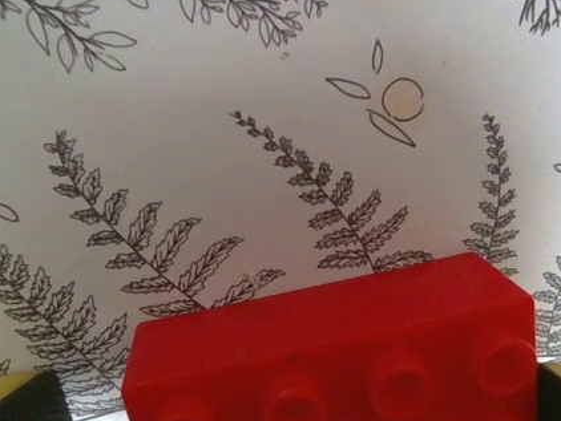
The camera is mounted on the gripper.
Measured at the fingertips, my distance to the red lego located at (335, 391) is 1.7 cm.
